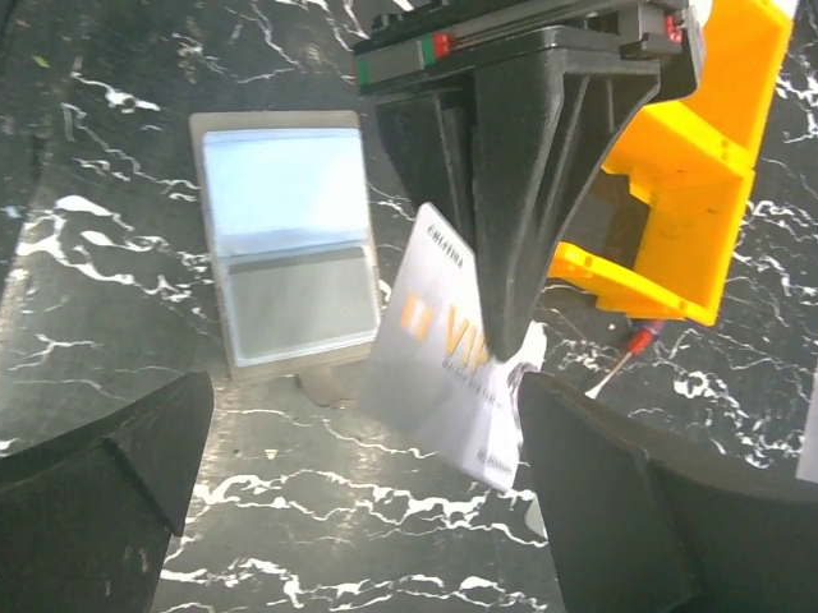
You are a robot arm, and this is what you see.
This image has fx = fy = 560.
What is the Euclidean distance from the gripper fingertips to the card? Tell me briefly. Answer: The card is located 0.8 inches from the end effector's fingertips.
